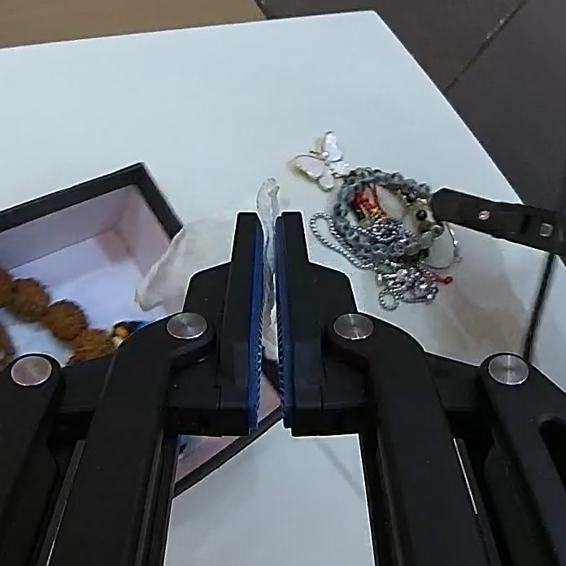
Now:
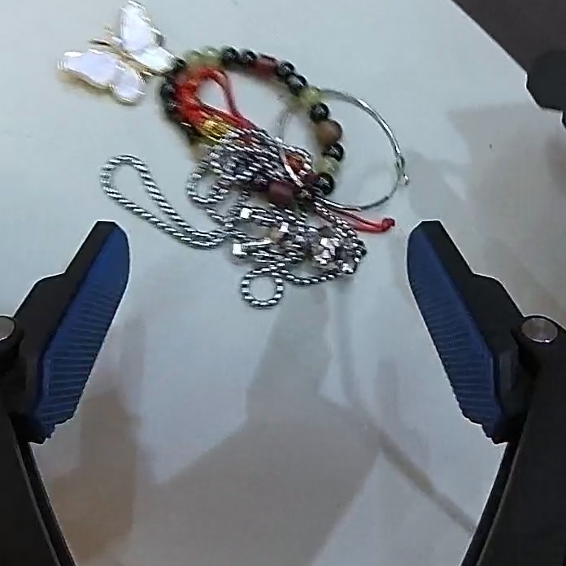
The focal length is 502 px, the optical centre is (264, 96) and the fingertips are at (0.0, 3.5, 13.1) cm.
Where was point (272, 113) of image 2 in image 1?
[396, 210]
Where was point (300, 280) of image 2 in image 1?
[406, 299]
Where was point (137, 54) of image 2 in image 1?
[332, 163]
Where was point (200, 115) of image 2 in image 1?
[367, 205]
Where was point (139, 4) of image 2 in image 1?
[331, 135]
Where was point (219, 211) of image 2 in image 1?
[371, 257]
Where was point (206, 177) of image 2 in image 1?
[364, 238]
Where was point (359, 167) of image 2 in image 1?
[437, 246]
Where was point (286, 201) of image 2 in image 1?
[403, 258]
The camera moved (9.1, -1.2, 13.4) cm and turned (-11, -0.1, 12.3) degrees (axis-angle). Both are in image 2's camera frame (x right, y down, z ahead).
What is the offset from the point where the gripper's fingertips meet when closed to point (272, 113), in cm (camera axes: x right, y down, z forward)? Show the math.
Same point in image 1: (396, 210)
Lens distortion: too large to triangulate
Estimated depth: about 18.6 cm
Right of the camera = (x - centre x) * depth / focal length = (272 - 264) * 18.6 / 502 = 0.3 cm
Down from the camera = (y - centre y) * depth / focal length = (113 - 96) * 18.6 / 502 = 0.6 cm
From the fingertips = (right, down, depth) - fingertips = (0.3, 0.6, 18.6) - (0.0, 3.5, 13.1) = (0.3, -2.9, 5.5) cm
Between the fingers? no
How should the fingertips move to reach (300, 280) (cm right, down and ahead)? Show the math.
Same point in image 1: (406, 299)
Lens distortion: too large to triangulate
Estimated depth: about 15.2 cm
Right of the camera: about 1.1 cm
Down from the camera: about 5.8 cm
From the fingertips = (right, down, depth) - fingertips = (1.1, 5.8, 15.2) - (0.0, 3.5, 13.1) = (1.1, 2.3, 2.1) cm
Between the fingers? no
